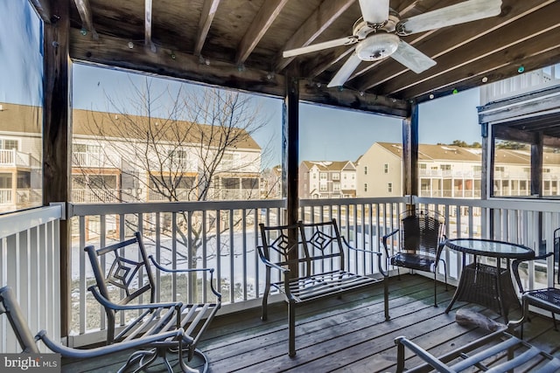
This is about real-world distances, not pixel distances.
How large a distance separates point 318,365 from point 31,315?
1.85 metres

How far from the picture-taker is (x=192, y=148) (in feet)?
10.1

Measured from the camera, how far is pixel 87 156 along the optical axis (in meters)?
2.52

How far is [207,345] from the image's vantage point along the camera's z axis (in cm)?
221

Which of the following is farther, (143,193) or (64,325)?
(143,193)

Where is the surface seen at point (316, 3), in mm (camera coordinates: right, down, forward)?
(282, -1428, 2111)

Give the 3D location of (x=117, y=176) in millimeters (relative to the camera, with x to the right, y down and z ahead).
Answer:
(-1607, -95, 2689)

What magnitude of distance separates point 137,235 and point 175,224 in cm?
59

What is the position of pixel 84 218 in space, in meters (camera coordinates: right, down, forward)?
(-1.61, 0.27, 2.24)

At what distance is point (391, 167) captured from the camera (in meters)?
3.85

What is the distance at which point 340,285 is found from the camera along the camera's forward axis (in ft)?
8.06

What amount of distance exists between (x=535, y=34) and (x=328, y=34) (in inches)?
67.5

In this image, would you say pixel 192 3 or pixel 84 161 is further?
pixel 84 161

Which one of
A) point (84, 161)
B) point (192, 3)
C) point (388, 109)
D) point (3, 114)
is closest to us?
point (3, 114)

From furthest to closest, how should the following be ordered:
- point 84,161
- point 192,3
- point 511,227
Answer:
point 511,227 > point 84,161 > point 192,3

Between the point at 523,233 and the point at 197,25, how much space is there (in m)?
3.94

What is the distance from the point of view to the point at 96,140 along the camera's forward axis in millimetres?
2574

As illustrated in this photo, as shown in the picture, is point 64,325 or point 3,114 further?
point 64,325

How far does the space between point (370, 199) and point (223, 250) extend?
6.60 feet

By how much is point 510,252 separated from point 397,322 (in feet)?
3.79

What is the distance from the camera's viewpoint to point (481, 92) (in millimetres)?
3396

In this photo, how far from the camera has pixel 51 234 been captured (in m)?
1.94

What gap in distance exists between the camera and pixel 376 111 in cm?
368
